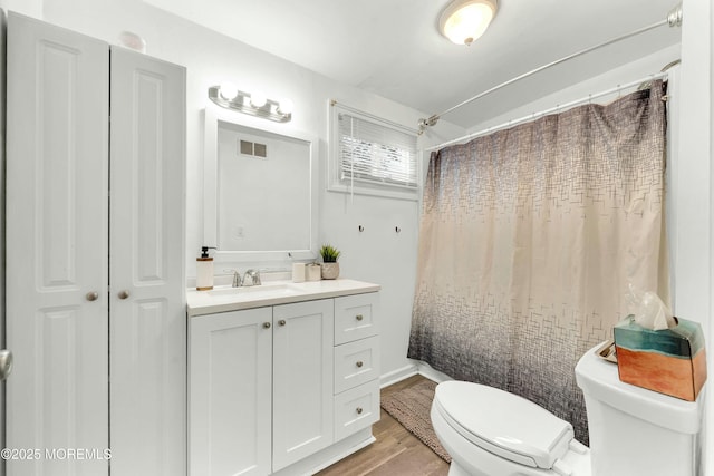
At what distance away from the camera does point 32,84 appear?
34.5 inches

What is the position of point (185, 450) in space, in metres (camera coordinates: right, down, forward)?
(-0.68, 0.85, 1.08)

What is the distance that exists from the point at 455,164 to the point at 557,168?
737 millimetres

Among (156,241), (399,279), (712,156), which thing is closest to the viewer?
(712,156)

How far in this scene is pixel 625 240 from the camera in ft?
4.61

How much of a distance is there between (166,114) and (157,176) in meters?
0.25

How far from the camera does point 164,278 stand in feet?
3.53

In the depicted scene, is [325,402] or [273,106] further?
[273,106]

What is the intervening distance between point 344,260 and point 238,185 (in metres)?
0.88

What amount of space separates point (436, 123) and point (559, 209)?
1353 mm

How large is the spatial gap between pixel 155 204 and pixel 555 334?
216cm

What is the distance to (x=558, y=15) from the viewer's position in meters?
1.37

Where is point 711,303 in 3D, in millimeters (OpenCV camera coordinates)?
(709, 132, 545)

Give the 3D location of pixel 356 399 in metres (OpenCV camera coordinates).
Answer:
(0.00, 0.90, 1.52)

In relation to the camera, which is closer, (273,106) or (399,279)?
(273,106)

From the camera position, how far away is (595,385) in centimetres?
58

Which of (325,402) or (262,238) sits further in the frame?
(262,238)

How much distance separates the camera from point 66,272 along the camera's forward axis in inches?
36.4

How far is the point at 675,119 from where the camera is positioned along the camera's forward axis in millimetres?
1253

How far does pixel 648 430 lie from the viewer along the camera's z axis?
537mm

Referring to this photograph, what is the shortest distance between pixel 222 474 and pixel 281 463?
0.25 m

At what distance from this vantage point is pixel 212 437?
3.60 feet

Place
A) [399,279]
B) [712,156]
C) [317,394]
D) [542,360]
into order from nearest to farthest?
[712,156] < [317,394] < [542,360] < [399,279]
